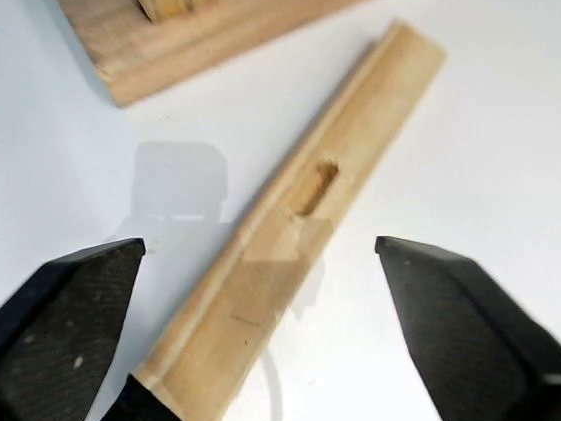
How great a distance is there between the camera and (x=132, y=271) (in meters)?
0.092

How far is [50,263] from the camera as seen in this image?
0.069 meters

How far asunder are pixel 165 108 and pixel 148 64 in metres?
0.021

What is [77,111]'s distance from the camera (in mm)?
157

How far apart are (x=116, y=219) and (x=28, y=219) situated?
0.040 metres

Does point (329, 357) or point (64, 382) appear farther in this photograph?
point (329, 357)

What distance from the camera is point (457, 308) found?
0.211ft

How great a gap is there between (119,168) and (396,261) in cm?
13.5

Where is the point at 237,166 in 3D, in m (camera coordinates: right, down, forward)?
(-0.022, -0.023, 0.158)

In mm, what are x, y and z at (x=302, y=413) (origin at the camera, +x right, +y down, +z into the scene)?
(9, 87, 126)

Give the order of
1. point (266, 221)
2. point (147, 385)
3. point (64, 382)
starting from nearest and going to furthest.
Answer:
point (64, 382)
point (147, 385)
point (266, 221)

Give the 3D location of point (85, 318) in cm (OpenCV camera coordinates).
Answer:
(-4.5, 2.5, 6.8)

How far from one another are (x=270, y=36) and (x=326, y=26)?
37 mm

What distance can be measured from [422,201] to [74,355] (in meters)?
0.159

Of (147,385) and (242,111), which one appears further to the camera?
(242,111)

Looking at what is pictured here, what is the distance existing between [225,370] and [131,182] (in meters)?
0.100

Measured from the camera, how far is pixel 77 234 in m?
0.140

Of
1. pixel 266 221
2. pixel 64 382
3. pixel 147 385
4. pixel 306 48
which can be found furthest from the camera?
pixel 306 48

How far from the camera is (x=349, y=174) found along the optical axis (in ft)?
0.495

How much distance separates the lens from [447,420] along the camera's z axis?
0.067 m

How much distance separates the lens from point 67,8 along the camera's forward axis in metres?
0.155

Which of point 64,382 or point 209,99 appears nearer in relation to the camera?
point 64,382

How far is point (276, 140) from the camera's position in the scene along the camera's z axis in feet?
0.538
